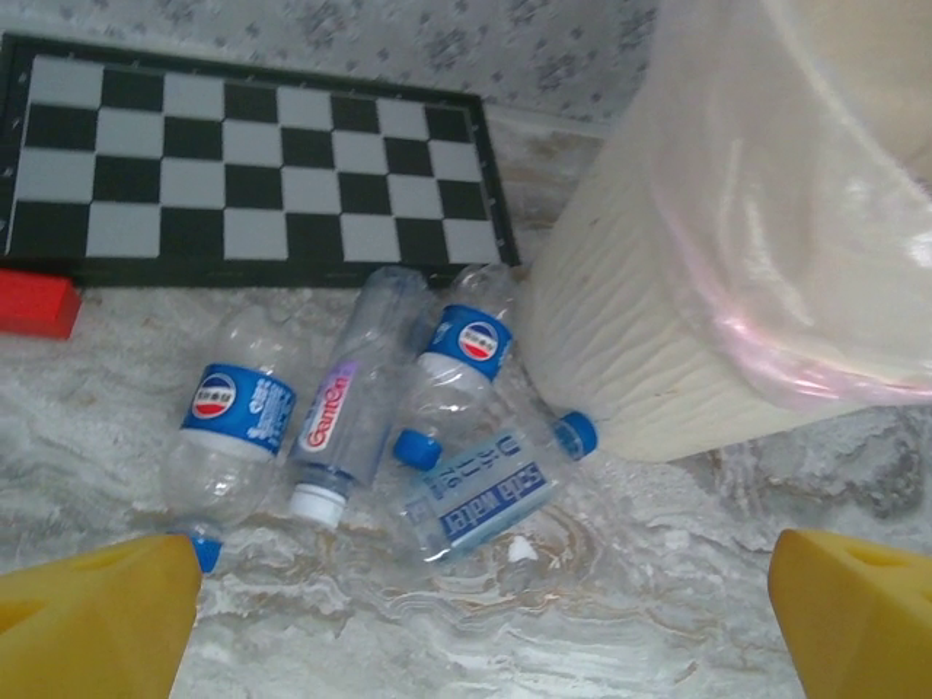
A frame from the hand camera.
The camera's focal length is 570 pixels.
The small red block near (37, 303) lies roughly 0.367 m from the fingertips.
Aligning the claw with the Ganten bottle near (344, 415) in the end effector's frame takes 0.082 m left and 0.115 m down.
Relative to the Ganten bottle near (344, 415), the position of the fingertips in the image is lower.
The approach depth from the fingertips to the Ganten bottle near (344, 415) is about 0.228 m.
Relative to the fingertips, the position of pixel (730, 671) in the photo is lower.
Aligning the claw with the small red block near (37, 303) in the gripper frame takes 0.266 m left and 0.049 m down.
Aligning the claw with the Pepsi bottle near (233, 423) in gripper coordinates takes 0.139 m left and 0.104 m down.
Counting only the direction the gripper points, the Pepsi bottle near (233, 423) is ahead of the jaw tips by 0.203 m.
